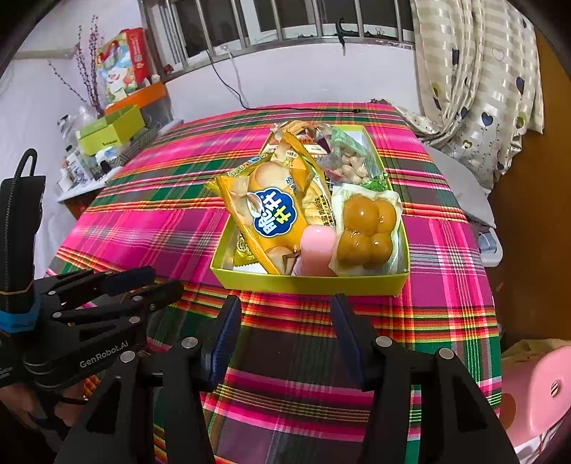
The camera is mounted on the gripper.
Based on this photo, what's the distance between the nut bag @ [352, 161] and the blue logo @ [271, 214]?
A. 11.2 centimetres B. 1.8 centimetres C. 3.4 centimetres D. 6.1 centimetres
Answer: A. 11.2 centimetres
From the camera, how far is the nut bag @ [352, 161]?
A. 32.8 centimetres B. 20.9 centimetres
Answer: B. 20.9 centimetres
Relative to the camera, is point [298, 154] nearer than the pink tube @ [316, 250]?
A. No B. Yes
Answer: A. No
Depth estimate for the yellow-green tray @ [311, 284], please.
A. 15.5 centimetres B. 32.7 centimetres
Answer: A. 15.5 centimetres
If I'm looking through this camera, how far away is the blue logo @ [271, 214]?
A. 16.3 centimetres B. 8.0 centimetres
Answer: A. 16.3 centimetres
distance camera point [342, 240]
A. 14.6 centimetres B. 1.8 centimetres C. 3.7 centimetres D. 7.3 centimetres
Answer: A. 14.6 centimetres
